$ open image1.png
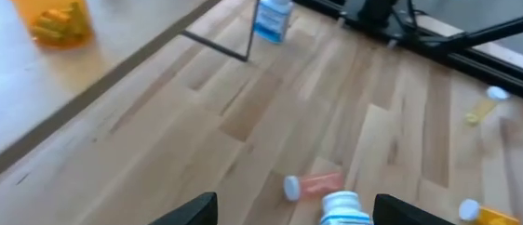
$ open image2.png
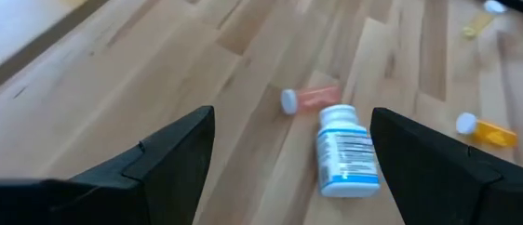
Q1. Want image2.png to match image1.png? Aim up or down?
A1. up

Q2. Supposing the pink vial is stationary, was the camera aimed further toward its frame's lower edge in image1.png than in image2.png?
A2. no

